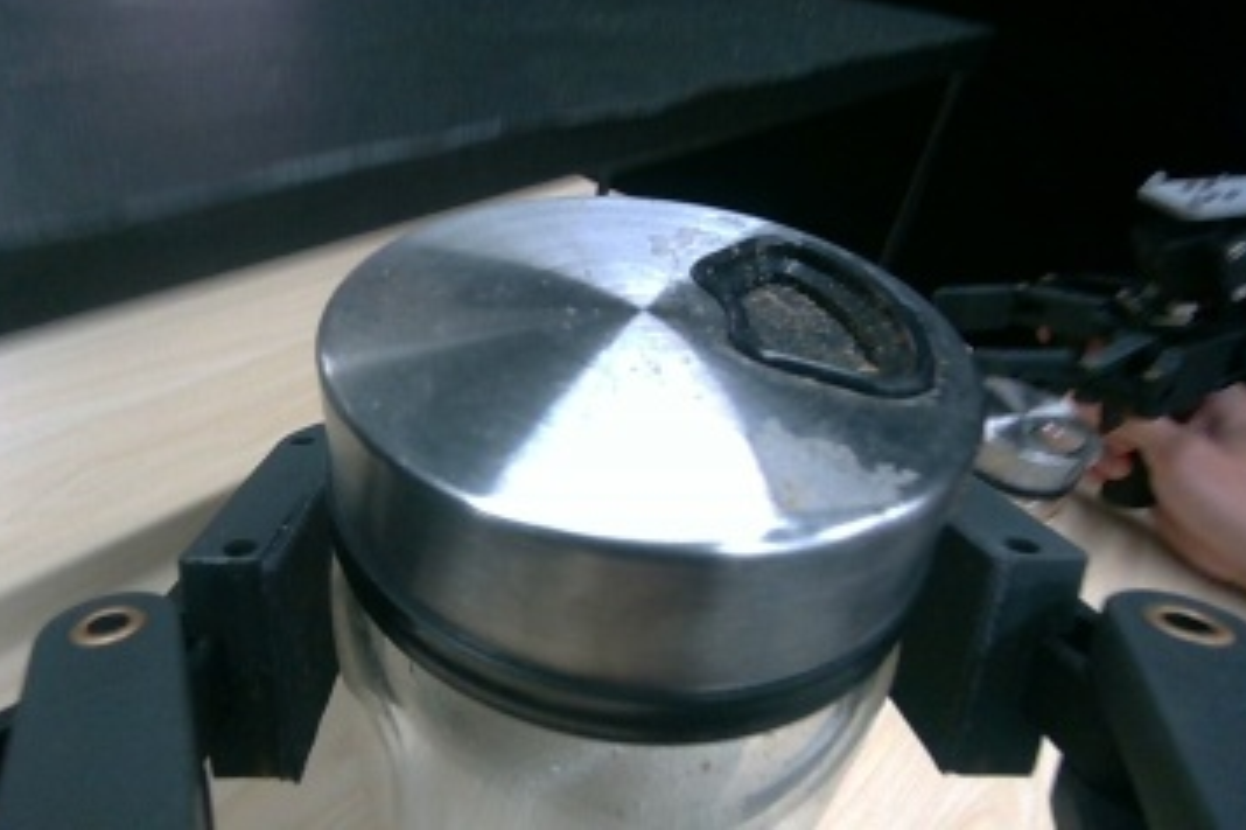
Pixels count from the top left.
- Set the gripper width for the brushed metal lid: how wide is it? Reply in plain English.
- About 0.056 m, judging by the image.
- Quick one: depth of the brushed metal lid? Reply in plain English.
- The brushed metal lid sits about 0.070 m away.
